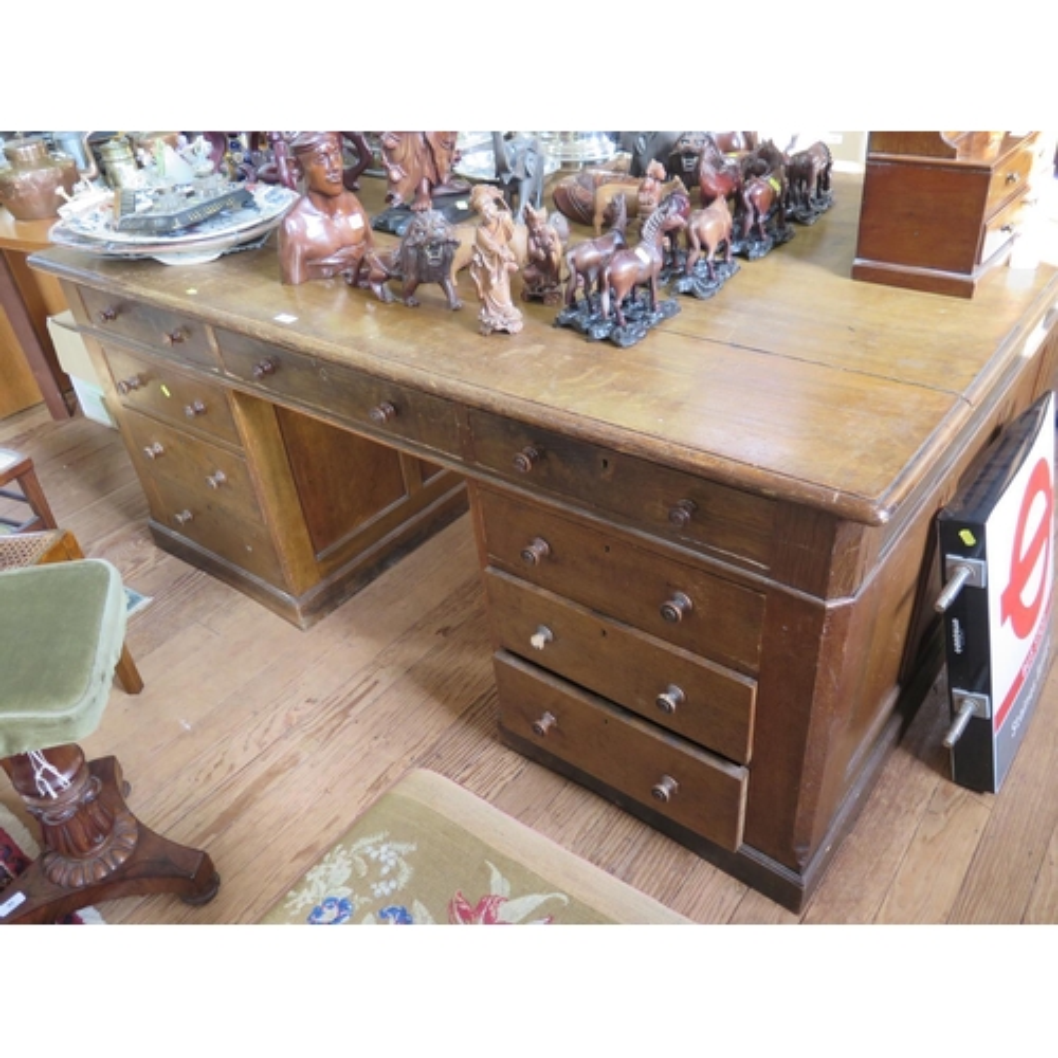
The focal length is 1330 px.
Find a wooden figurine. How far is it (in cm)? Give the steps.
Position in the image: (329, 223)
Endpoints: (305, 134), (350, 284)
Size in pixels = √((350 - 305)² + (284 - 134)²) = 157 px
Actual size ≈ 26.3 cm
Distance from the camera = focal length × actual size / size in pixels = 1330 × 26.3 / 157 = 222.8 cm
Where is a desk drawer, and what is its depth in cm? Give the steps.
Position in the image: (629, 489)
Endpoints: (470, 432), (771, 538)
Size in pixels = √((771 - 470)² + (538 - 432)²) = 319 px
Actual size ≈ 43.7 cm
Distance from the camera = focal length × actual size / size in pixels = 1330 × 43.7 / 319 = 182.2 cm
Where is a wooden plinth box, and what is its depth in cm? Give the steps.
Position in the image: (942, 208)
Endpoints: (853, 276), (1037, 134)
Size in pixels = √((1037 - 853)² + (276 - 134)²) = 232 px
Actual size ≈ 34.2 cm
Distance from the camera = focal length × actual size / size in pixels = 1330 × 34.2 / 232 = 196.1 cm
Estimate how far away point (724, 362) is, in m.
1.87
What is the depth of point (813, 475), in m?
1.64
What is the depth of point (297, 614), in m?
2.78
